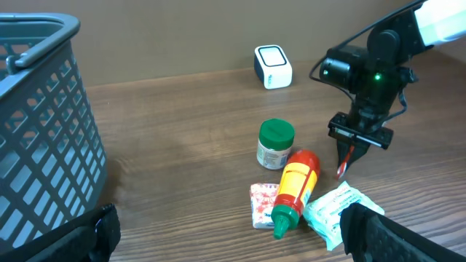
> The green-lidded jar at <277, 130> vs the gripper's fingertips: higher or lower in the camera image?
The green-lidded jar at <277, 130> is higher in the camera image.
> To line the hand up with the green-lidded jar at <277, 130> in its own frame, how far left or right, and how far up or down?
Move 82 millimeters right and 122 millimeters down.
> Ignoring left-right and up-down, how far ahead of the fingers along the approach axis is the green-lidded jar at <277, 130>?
331 millimeters from the fingertips.
